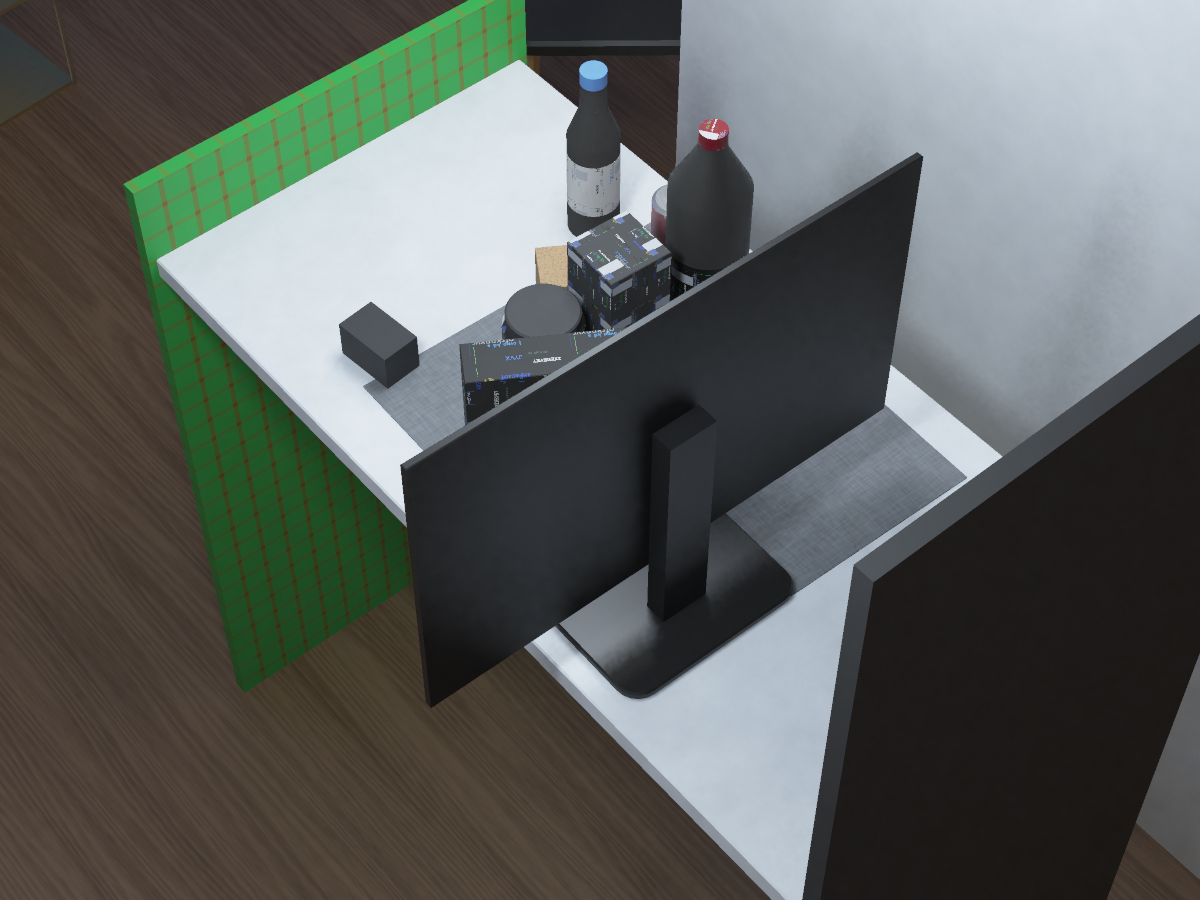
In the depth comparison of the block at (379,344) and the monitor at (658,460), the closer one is the monitor.
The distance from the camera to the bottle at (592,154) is 2.45 m.
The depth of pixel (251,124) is 2.52 m.
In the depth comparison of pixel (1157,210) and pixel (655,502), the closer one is pixel (655,502).
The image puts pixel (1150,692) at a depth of 2.25 m.
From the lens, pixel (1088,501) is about 1.78 m away.
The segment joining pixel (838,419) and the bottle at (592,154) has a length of 0.43 m.
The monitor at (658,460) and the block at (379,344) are 0.48 m apart.
